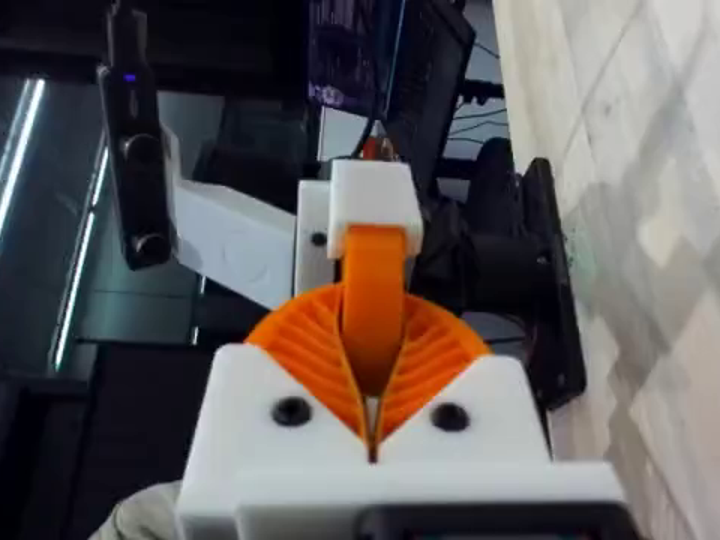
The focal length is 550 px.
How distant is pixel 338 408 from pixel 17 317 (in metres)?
3.134

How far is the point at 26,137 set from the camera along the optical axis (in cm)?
292.6

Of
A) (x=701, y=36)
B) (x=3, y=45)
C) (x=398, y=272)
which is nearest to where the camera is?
(x=398, y=272)

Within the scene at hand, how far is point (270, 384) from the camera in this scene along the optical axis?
4.95 inches

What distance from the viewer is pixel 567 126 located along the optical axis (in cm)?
42.4

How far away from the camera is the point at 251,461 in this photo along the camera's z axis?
108mm

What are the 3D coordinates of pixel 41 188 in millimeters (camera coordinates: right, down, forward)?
(-1700, -437, 2911)

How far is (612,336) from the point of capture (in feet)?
1.117

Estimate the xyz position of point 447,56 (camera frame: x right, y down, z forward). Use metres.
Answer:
(0.146, -0.356, 0.908)

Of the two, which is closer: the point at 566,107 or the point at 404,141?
the point at 566,107

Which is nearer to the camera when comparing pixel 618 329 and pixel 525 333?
pixel 618 329

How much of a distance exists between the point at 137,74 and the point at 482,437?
0.253m

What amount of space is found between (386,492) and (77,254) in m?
3.158

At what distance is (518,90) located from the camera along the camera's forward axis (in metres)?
0.541

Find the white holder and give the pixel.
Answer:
(374, 198)

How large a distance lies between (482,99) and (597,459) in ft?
2.804

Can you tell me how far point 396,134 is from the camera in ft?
3.904

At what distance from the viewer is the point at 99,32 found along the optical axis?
9.603 feet
